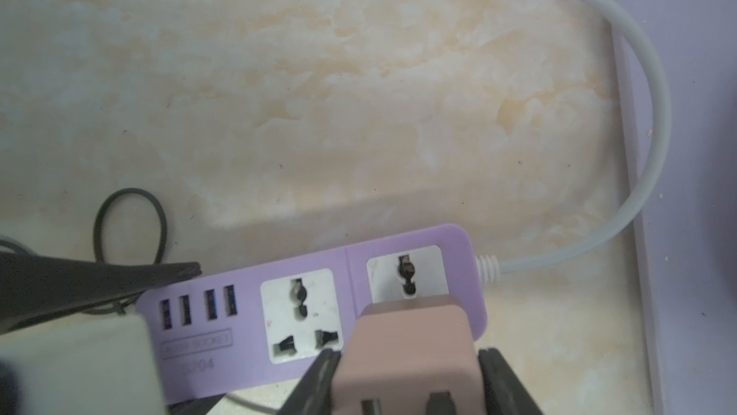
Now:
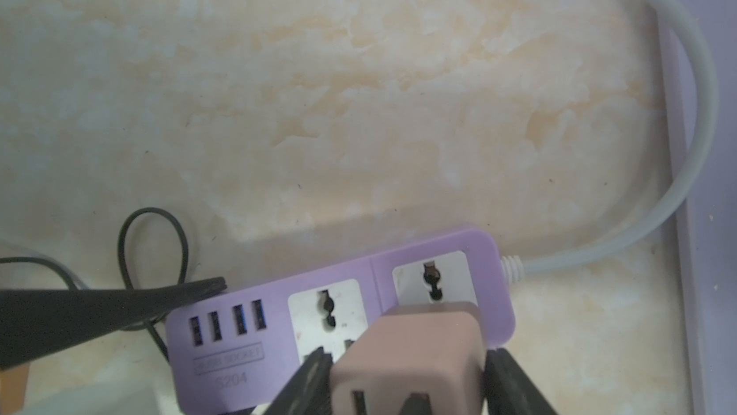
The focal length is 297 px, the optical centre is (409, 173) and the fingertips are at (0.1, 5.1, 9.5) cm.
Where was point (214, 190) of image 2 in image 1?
[194, 169]
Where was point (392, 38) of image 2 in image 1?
[373, 29]
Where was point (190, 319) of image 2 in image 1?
[161, 302]
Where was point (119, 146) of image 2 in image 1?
[97, 124]
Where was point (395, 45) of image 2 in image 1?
[376, 35]
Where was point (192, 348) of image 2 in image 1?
[161, 331]
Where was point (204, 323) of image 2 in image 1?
[175, 306]
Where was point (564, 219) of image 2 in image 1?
[532, 198]
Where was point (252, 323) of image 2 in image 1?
[223, 309]
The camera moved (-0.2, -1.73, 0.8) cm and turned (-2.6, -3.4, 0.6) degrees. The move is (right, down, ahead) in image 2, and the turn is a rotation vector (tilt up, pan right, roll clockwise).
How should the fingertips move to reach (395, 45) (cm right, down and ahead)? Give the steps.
Same point in image 1: (376, 35)
Lens distortion: small, but non-square pixels can throw off triangulation
Depth ≈ 16.5 cm
Right of the camera ≈ -0.8 cm
Down from the camera ≈ -6.6 cm
From the fingertips = (right, down, depth) − fingertips = (-0.8, -6.6, 16.5) − (0.1, 5.1, 9.5) = (-0.9, -11.7, 7.0) cm
Between the fingers? no
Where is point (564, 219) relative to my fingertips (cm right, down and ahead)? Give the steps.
Same point in image 1: (532, 198)
Lens distortion: small
Corrected for the turn = (532, 198) rotated by (2.6, 3.4, -0.6) degrees = (553, 184)
Disparity in y = 184 − 219 = -35 px
Pixels from centre = 184 − 173 = 11 px
Depth = (focal length × move down − pixels from centre × move ahead) ÷ disparity = (297 × (-1.73) − 11 × 0.8) ÷ (-35) = (-513.81 − 8.8) ÷ (-35) = -522.61 ÷ (-35) = 14.9 cm
Right of the camera ≈ 7.8 cm
Down from the camera ≈ 2.1 cm
From the fingertips = (right, down, depth) − fingertips = (7.8, 2.1, 14.9) − (0.1, 5.1, 9.5) = (7.7, -3.0, 5.4) cm
Between the fingers? no
